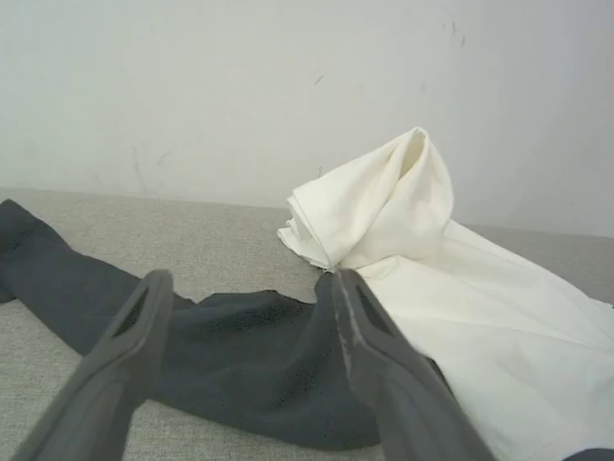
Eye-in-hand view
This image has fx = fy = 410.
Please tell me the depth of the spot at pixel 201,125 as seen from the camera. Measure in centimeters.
around 55 centimeters
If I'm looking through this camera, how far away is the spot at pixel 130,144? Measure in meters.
around 0.54 meters
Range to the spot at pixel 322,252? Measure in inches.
around 12 inches
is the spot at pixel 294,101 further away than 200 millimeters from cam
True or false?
true
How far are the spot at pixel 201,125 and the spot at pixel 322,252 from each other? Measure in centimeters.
around 33 centimeters
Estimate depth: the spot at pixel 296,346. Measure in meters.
around 0.24 meters
